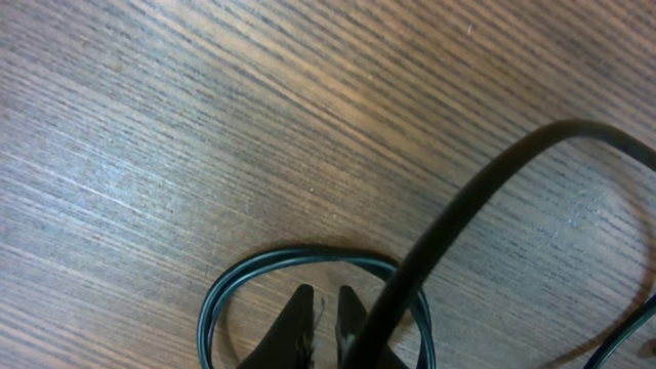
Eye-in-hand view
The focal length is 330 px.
1. What's the as-the-crow-flies distance from point 145,199 to the small dark-green coil at 246,272? Round it.
roughly 4 cm
2. How far from point 539,205 is point 84,252? Round it.
roughly 15 cm
3. I'd like to know the distance between point 45,204 and point 26,305. Round it.
roughly 5 cm
4. I need the actual distance from point 533,297 to point 465,264, not the on-screen one. Round it.
roughly 3 cm
5. Which of these two is further from the camera: point 26,305, point 539,205?
point 26,305
